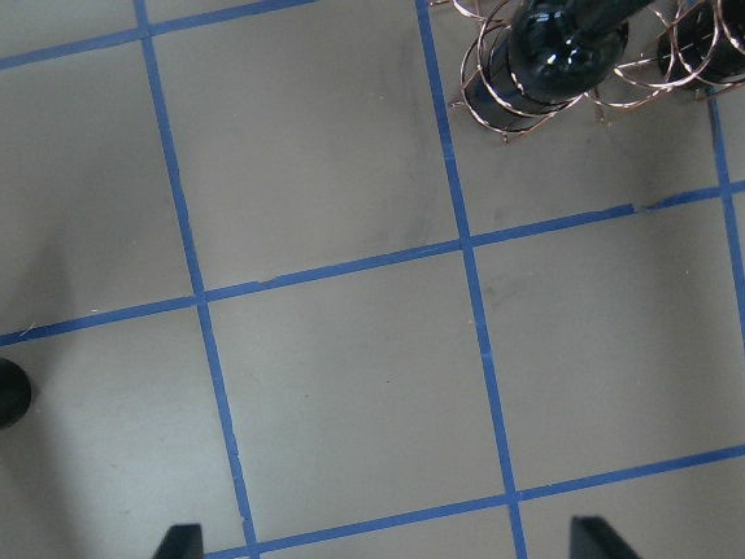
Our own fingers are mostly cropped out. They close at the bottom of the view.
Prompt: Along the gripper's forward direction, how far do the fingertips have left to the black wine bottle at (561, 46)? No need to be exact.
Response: 214 millimetres

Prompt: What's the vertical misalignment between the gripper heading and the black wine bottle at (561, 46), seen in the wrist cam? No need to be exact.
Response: up by 197 millimetres

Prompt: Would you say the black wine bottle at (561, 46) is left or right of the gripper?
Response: right

